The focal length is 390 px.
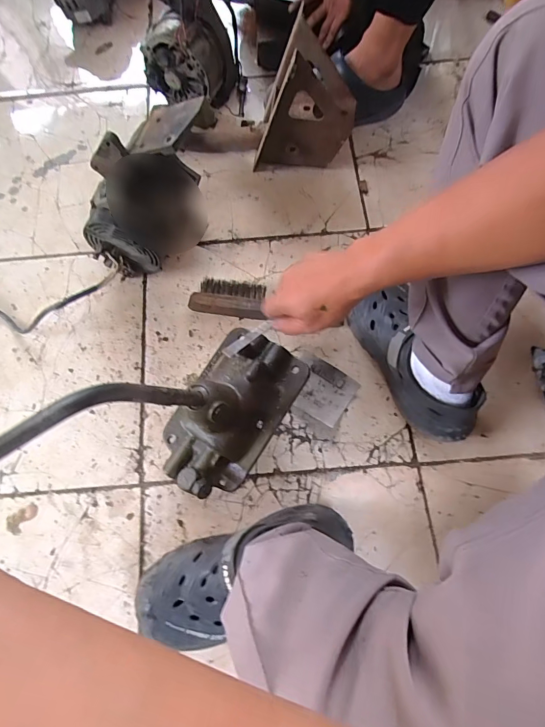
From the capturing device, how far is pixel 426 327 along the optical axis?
0.479 meters

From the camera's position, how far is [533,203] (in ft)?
0.876

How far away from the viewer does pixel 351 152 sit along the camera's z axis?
733 millimetres

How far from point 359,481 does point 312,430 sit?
0.319ft

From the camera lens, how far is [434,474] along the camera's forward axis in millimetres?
589

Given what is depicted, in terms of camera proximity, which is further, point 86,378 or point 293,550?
point 86,378

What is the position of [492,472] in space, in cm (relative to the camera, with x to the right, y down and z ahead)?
(31.5, 15.5, 59.1)

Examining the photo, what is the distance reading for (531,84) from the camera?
0.282m

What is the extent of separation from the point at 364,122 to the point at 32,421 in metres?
0.792

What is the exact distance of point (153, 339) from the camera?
2.070 feet

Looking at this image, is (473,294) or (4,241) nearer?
(473,294)

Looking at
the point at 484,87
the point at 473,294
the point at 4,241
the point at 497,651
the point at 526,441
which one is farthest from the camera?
the point at 4,241

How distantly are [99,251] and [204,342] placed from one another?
0.737 ft

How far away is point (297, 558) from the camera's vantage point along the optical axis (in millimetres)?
356

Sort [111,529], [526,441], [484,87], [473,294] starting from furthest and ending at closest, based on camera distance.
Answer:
[526,441] > [111,529] > [473,294] > [484,87]

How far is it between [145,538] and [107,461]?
12.2 centimetres

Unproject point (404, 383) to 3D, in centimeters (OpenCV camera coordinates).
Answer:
(18.3, 2.6, 56.1)

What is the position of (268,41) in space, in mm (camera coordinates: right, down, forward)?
(-9, -631, 735)

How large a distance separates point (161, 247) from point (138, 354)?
18.0cm

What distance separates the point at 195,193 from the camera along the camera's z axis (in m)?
0.605

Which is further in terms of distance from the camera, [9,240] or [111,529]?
[9,240]

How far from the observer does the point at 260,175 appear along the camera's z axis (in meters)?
0.727

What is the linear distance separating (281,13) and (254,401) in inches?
30.06
